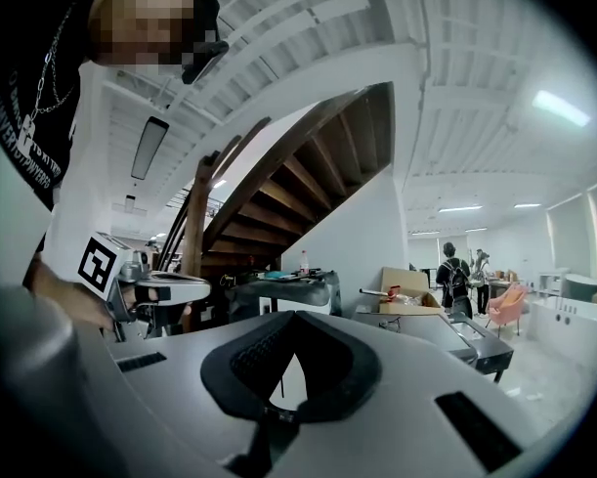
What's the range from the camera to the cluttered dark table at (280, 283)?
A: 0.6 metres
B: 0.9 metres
B
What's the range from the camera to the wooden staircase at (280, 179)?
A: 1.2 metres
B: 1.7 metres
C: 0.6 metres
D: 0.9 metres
A
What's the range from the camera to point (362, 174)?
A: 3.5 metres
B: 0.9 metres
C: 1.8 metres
C
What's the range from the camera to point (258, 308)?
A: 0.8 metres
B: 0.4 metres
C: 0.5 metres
A
